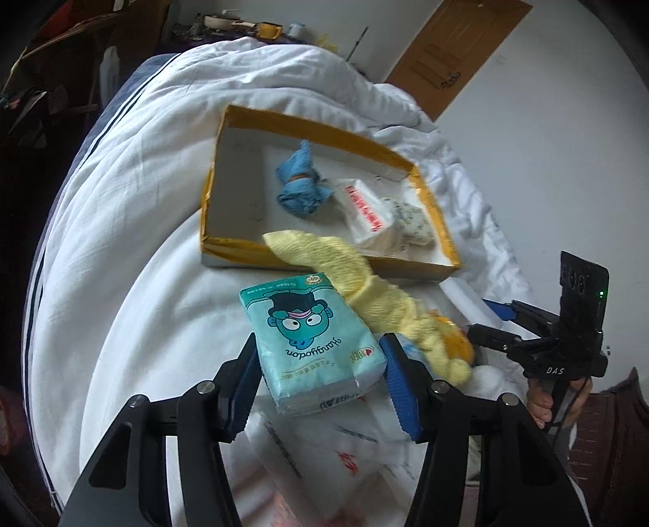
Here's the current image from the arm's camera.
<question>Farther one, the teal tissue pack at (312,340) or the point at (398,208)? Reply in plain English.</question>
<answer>I think the point at (398,208).</answer>
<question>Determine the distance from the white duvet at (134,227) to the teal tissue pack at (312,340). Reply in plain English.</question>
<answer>They're about 17.7 centimeters apart.</answer>
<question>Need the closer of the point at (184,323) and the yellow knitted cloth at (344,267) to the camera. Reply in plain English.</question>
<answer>The point at (184,323), it seems.</answer>
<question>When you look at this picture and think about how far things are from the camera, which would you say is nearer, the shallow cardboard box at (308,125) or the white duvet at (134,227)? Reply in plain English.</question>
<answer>The white duvet is nearer.</answer>
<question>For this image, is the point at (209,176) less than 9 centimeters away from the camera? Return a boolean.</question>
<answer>False</answer>
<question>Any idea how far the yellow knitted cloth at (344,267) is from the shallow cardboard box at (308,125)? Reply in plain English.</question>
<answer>It comes to 20.6 centimeters.</answer>
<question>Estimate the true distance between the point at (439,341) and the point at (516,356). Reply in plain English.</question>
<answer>roughly 7.6 centimeters</answer>
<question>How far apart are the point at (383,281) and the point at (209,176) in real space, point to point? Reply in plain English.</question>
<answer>About 15.2 centimeters, straight-line.</answer>
